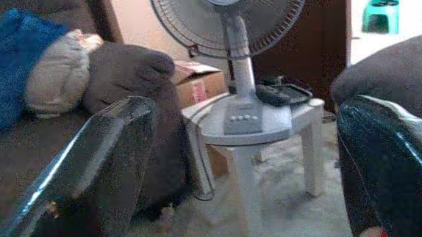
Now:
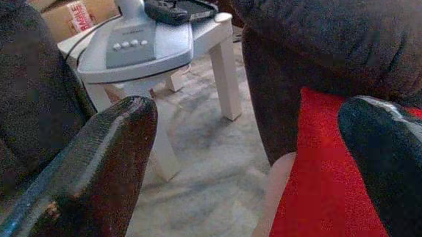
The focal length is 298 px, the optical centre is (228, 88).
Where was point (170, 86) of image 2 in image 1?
[258, 157]
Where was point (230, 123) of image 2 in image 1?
[313, 199]
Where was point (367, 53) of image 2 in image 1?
out of view
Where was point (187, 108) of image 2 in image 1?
[271, 179]
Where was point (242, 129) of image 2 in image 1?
[325, 207]
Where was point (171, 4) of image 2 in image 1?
[277, 90]
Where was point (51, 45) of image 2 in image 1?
[176, 110]
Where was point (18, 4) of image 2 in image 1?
[166, 80]
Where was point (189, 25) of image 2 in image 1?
[288, 107]
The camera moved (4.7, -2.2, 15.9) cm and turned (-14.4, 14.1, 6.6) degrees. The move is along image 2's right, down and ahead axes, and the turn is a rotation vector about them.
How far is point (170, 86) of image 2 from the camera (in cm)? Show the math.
Same point in image 1: (258, 157)
Lens distortion: small
Corrected for the turn = (258, 157) rotated by (14.4, -14.1, -6.6) degrees = (188, 81)
Shift in x = 188 - 170 = 18 px
Pixels from centre = 188 - 228 = -40 px
Depth = (focal length × move right - pixels from centre × move ahead) / shift = (298 × 4.7 - (-40) × 15.9) / 18 = (1400.6 - (-636)) / 18 = 2036.6 / 18 = 113.1 cm
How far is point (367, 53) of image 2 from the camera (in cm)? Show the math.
Same point in image 1: out of view, so can't triangulate
Estimated depth ≈ 31.7 cm
